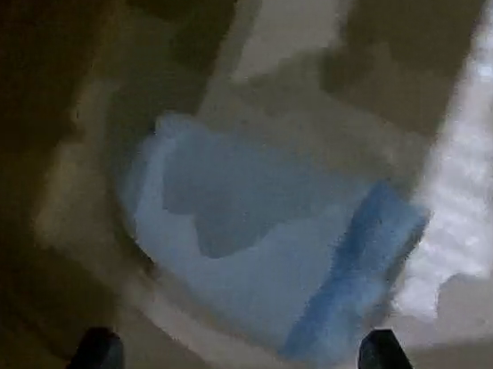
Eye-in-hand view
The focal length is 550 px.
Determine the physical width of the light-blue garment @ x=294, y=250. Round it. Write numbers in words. Two inches
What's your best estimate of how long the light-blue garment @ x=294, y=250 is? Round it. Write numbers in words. Four inches
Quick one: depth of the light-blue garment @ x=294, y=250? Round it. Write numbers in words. Seven inches
